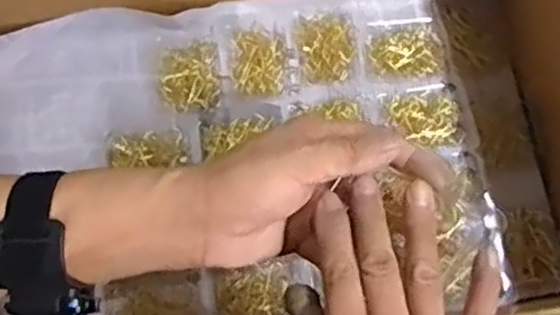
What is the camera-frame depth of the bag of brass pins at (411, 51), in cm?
63.3
